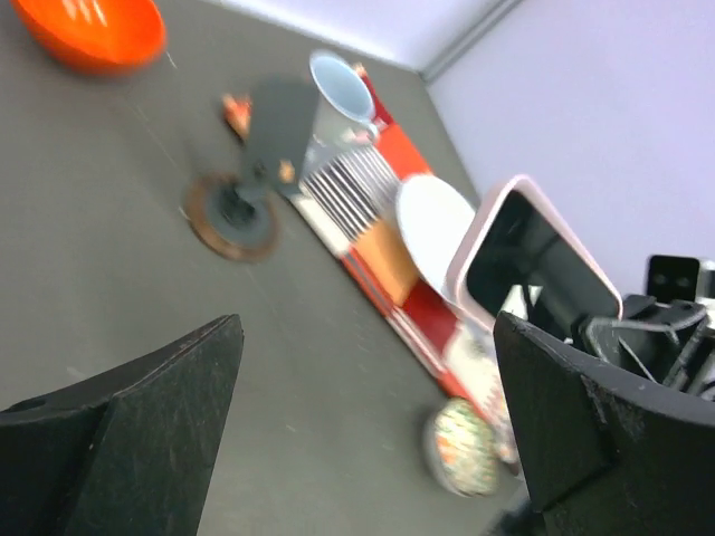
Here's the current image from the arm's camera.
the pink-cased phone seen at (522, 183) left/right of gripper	right
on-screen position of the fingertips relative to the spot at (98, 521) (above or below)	above
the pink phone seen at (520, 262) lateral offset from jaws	0.084 metres right
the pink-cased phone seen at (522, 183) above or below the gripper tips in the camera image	above
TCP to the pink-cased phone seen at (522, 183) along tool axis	0.100 metres
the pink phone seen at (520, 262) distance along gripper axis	0.075 metres
